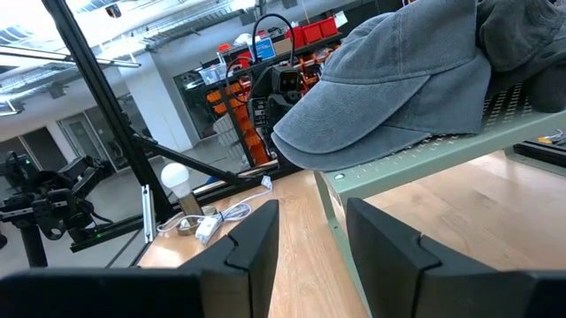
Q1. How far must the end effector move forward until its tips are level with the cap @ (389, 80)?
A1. 15.5 centimeters

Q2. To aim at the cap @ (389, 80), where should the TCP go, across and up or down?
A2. 7.9 centimeters to the right; 3.5 centimeters up

